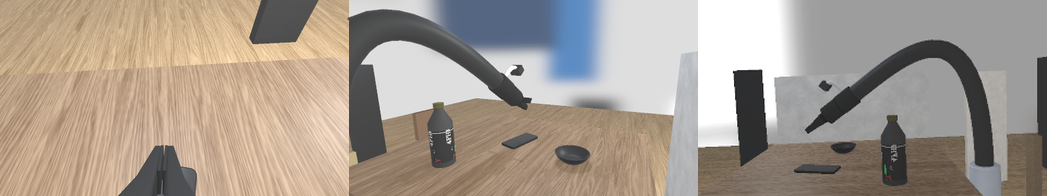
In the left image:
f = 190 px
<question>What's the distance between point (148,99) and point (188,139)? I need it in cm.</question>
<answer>11.0</answer>
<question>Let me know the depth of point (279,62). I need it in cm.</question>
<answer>41.0</answer>
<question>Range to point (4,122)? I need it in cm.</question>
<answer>31.6</answer>
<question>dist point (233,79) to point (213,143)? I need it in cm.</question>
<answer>15.4</answer>
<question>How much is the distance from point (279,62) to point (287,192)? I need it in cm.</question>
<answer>27.8</answer>
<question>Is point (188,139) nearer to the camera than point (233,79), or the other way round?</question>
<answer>point (188,139)</answer>
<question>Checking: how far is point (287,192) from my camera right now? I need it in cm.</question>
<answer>23.9</answer>
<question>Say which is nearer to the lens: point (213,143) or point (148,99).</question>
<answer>point (213,143)</answer>
